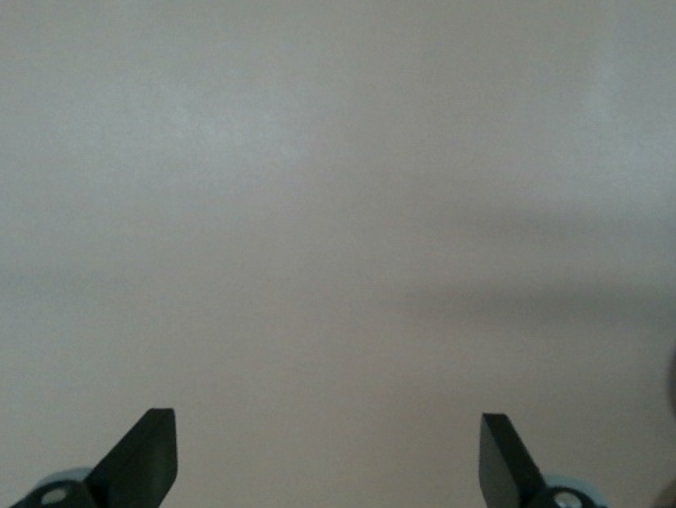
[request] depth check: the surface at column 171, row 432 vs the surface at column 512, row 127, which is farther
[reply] the surface at column 512, row 127
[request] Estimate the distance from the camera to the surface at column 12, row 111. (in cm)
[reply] 58.3 cm
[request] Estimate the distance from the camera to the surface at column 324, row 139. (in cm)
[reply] 56.6 cm
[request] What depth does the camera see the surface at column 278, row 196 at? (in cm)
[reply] 57.9 cm
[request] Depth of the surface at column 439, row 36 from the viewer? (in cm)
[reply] 54.1 cm
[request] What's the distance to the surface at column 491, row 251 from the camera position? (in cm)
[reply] 57.3 cm
